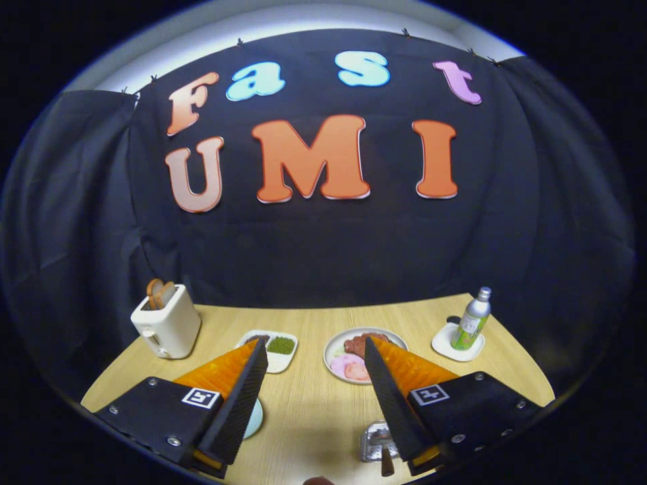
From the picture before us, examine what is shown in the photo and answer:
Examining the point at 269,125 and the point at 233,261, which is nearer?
the point at 269,125

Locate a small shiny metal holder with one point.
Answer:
(375, 441)

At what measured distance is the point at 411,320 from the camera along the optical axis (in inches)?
23.44

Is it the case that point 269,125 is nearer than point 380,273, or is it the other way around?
point 269,125

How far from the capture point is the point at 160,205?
2.507 feet

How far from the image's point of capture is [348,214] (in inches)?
27.13

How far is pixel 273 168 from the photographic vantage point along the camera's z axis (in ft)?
2.175

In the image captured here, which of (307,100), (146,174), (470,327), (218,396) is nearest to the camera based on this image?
(218,396)

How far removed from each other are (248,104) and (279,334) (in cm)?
87.2

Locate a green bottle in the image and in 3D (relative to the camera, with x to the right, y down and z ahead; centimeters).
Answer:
(472, 320), at (34.1, 19.7, 39.0)

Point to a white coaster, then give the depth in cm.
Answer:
[466, 355], 39.2 cm

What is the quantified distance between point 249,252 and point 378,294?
507 millimetres

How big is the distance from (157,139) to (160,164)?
0.153 metres

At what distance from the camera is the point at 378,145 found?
0.604 meters

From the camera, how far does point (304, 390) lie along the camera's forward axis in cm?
37.4

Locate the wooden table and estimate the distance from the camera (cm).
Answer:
[310, 411], 30.9 cm

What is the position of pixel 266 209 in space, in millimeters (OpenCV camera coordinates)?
(-189, -129, 714)

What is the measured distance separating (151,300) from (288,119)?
0.736 metres

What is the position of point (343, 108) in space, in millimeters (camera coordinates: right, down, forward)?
(67, -487, 573)

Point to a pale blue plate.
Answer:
(255, 419)

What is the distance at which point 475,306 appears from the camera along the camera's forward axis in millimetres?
390

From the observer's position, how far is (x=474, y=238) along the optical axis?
66.6 centimetres
